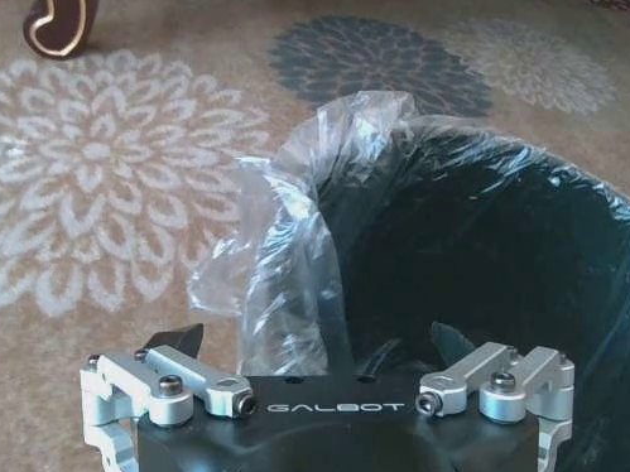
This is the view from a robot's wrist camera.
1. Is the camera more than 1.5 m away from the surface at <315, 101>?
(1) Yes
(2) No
2
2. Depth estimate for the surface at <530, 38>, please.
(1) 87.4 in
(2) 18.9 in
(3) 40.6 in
3
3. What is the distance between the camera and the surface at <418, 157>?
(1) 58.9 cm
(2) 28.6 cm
2
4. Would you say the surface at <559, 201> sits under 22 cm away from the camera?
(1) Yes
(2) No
2
